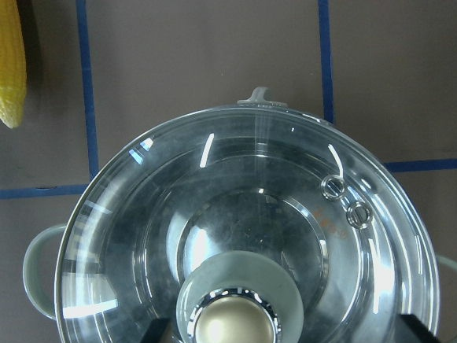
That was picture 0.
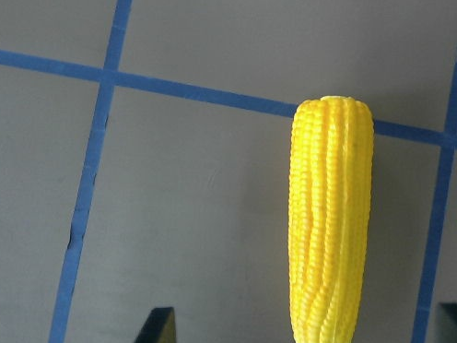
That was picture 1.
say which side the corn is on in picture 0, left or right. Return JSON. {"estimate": "left"}
